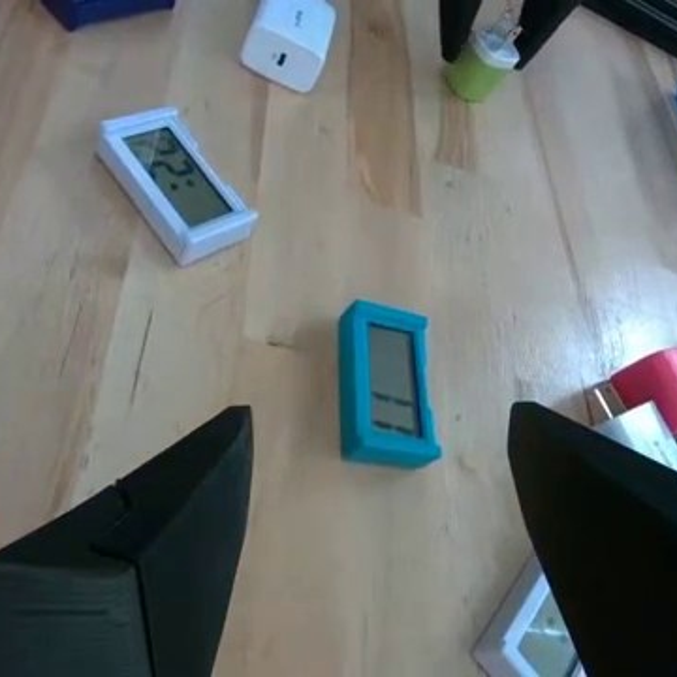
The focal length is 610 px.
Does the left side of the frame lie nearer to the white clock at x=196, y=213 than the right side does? yes
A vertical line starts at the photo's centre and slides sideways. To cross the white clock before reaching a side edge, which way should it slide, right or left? left
